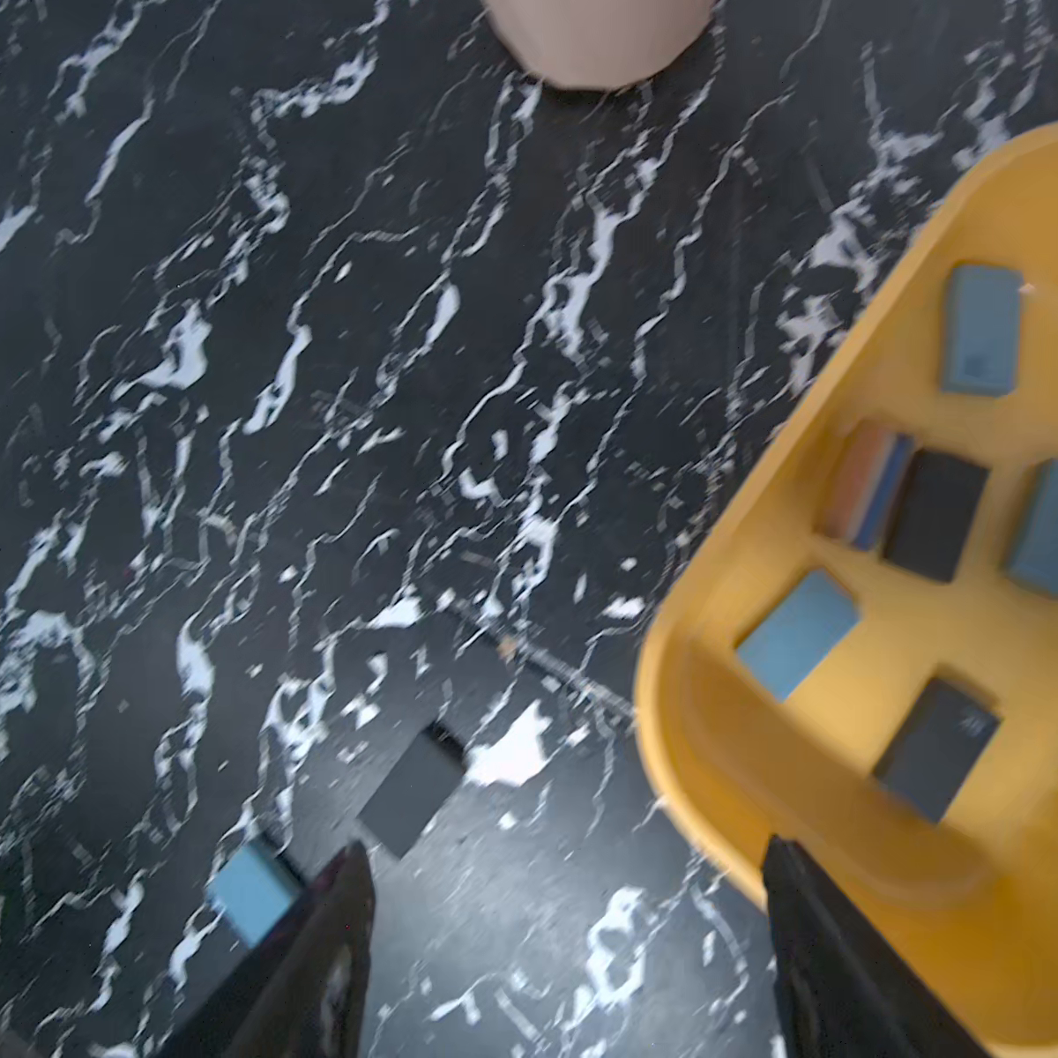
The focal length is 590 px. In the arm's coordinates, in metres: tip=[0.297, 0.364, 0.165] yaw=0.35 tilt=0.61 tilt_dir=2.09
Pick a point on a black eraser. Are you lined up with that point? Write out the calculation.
Black eraser: pixel (413, 786)
Going straight down, the gripper lands at: (621, 721)
Error right in the picture ≈ -0.085 m
Error up in the picture ≈ -0.025 m
Picture right, in the arm's axes = (cos(yaw), sin(yaw)) = (cos(0.35), sin(0.35)) = (0.939, 0.343)
Picture up, in the arm's axes = (-sin(yaw), cos(yaw)) = (-0.343, 0.939)
Move = error right × picture right + error up × picture up = -0.085 × (0.939, 0.343) + (-0.025) × (-0.343, 0.939) = (-0.071, -0.053) m
New position = tip + move = (0.297, 0.364) + (-0.071, -0.053) = (0.226, 0.311) m
Distance to move = √((-0.071)² + (-0.053)²) = 0.089 m
Lined up (within 0.02 m)? 0.089 ≥ 0.02, so no
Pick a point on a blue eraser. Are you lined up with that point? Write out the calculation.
Blue eraser: pixel (254, 888)
Going straight down, the gripper lands at: (621, 721)
Error right in the picture ≈ -0.153 m
Error up in the picture ≈ -0.066 m
Picture right, in the arm's axes = (cos(yaw), sin(yaw)) = (cos(0.35), sin(0.35)) = (0.939, 0.343)
Picture up, in the arm's axes = (-sin(yaw), cos(yaw)) = (-0.343, 0.939)
Move = error right × picture right + error up × picture up = -0.153 × (0.939, 0.343) + (-0.066) × (-0.343, 0.939) = (-0.121, -0.114) m
New position = tip + move = (0.297, 0.364) + (-0.121, -0.114) = (0.176, 0.250) m
Distance to move = √((-0.121)² + (-0.114)²) = 0.166 m
Lined up (within 0.02 m)? 0.166 ≥ 0.02, so no
